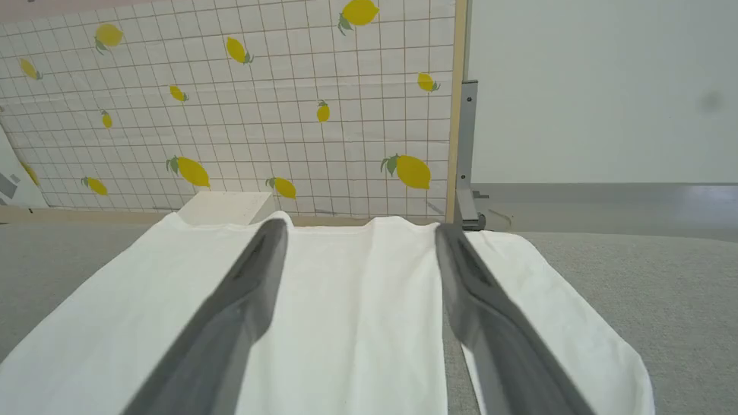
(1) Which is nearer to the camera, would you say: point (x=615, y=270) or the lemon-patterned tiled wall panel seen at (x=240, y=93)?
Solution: That's point (x=615, y=270).
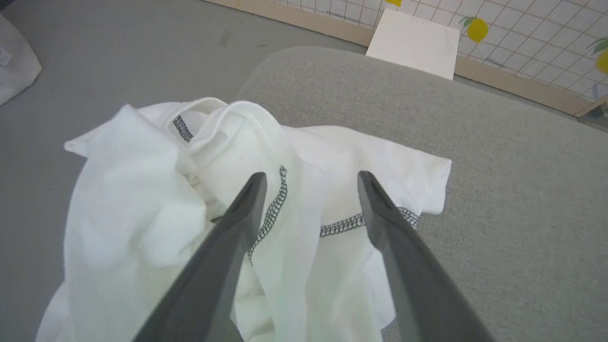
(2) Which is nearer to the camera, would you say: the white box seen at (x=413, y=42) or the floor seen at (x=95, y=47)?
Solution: That's the white box.
